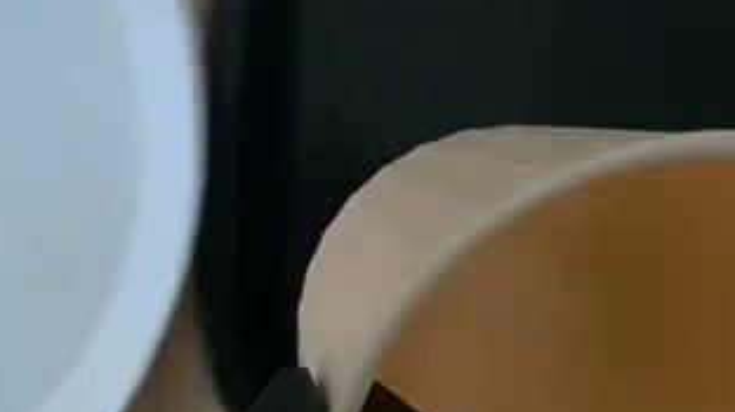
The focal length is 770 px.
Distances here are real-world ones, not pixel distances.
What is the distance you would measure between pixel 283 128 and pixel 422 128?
0.041 metres

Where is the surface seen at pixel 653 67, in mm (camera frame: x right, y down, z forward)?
(82, -40, 241)

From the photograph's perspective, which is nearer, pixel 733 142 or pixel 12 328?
pixel 733 142

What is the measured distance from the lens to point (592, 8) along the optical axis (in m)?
0.239

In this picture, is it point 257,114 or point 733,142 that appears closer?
point 733,142

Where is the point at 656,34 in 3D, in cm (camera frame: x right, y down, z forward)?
(8.2, -4.9, 24.1)

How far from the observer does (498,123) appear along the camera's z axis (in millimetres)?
236

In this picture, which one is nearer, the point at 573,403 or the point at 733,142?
the point at 733,142

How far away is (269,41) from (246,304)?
7.7cm

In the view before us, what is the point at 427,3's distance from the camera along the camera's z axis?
0.234 meters

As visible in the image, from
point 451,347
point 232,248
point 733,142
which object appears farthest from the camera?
point 232,248

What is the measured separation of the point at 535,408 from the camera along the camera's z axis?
0.544ft

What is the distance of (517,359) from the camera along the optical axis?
0.166m

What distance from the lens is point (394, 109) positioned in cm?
23.3

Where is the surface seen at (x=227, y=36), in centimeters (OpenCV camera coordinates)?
(-4.1, -4.9, 22.3)

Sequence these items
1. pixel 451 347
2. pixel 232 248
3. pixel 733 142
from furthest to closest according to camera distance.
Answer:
pixel 232 248
pixel 451 347
pixel 733 142

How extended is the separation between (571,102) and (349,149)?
66mm

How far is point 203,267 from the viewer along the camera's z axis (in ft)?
0.726

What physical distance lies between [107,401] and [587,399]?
5.54 inches

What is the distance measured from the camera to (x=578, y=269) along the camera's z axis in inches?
6.41

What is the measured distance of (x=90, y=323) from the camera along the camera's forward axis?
0.737ft

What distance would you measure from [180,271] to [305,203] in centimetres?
4.3

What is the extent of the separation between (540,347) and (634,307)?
20 mm
